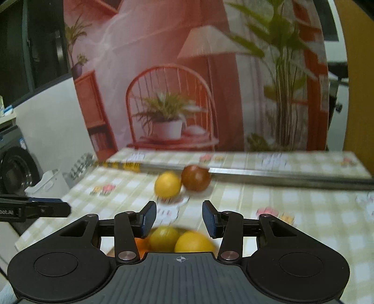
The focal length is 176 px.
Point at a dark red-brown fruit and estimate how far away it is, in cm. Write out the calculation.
Position in the image: (196, 178)
Edge pixels: (180, 175), (210, 181)
Apparent size = sqrt((210 - 180)**2 + (181 - 175)**2) = 31 px
Real size ~ 6.6 cm
Depth = focal length * real size / apparent size = 176 * 6.6 / 31 = 37.5 cm
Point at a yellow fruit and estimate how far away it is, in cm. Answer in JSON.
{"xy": [167, 184], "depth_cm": 37.4}
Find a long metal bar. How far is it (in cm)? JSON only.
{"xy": [281, 175], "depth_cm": 34.0}
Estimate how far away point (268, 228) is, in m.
0.074
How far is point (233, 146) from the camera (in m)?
0.734
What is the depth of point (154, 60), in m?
0.639
